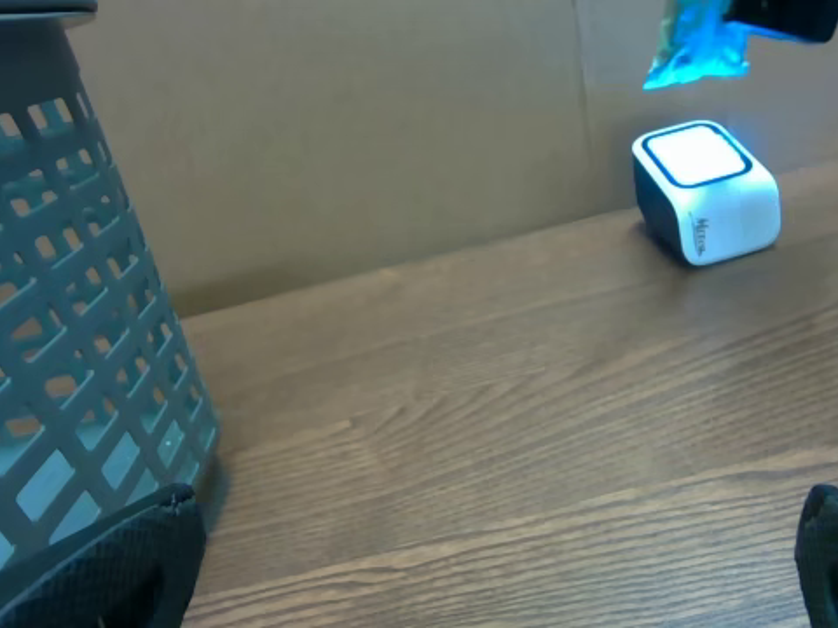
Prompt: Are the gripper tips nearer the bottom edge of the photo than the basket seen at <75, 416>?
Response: yes

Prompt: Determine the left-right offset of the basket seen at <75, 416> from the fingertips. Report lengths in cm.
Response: 16.7 cm to the left

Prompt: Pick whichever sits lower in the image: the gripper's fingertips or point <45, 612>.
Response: point <45, 612>

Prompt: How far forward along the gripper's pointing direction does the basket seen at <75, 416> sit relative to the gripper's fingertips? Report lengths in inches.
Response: 4.5 in

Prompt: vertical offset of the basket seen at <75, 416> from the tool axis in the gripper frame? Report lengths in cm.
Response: 6.4 cm down

